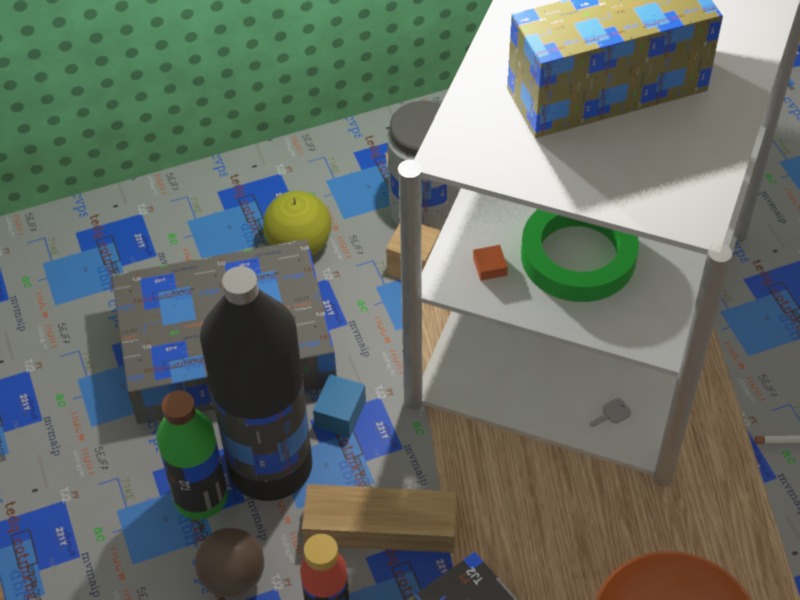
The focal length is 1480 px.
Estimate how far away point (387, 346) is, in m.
1.61
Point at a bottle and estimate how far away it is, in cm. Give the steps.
Pixel: (191, 458)
Edge pixels: (162, 461), (217, 448)
Apparent span = sqrt((217 - 162)^2 + (461 - 448)^2) = 57 px
Actual span ≈ 5.3 cm
Depth = focal length * actual span / apparent span = 1480 * 5.3 / 57 = 137.6 cm
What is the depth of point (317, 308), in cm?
156.9
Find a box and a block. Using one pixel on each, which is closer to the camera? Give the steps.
Box: at (607, 58), depth ≈ 124.5 cm
Block: at (381, 517), depth ≈ 145.0 cm
Comparison: 124.5 < 145.0
Closer: box
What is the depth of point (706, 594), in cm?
141.7
